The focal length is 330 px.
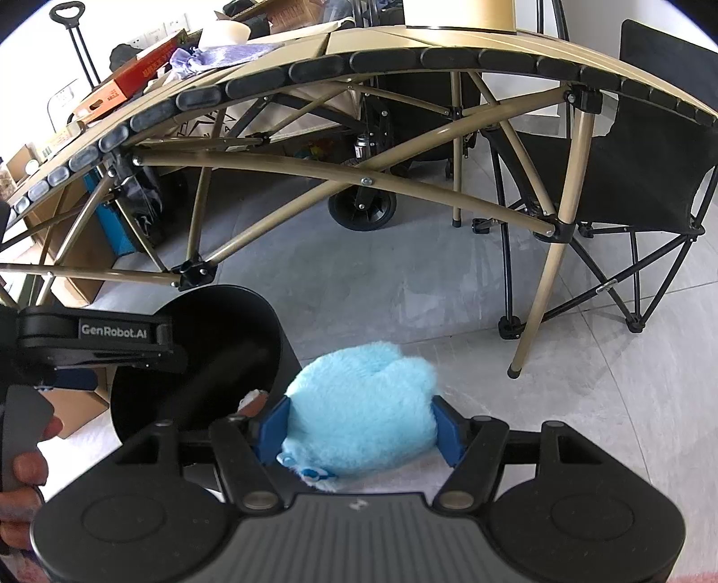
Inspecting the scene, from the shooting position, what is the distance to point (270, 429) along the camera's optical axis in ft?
0.34

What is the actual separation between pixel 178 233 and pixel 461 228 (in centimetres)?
90.5

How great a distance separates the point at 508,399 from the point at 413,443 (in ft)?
1.52

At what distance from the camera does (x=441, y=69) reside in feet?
0.39

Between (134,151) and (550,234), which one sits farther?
(550,234)

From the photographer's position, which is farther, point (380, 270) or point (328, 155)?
point (328, 155)

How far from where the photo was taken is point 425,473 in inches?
18.07

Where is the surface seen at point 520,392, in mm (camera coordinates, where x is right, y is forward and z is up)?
(270, 514, -118)

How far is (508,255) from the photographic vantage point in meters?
0.58

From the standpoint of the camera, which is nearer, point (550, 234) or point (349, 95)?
point (550, 234)

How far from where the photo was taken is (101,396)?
552 mm

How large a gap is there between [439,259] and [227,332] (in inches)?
19.47

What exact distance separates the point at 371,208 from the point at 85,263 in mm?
949

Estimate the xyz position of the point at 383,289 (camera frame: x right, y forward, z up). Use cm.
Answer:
(4.7, 69.9, 7.2)

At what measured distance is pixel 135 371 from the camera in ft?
1.09

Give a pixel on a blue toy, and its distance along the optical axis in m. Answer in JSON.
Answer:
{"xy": [364, 404], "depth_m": 0.122}

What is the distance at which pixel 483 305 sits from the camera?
0.64 m

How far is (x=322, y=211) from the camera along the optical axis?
0.91 metres
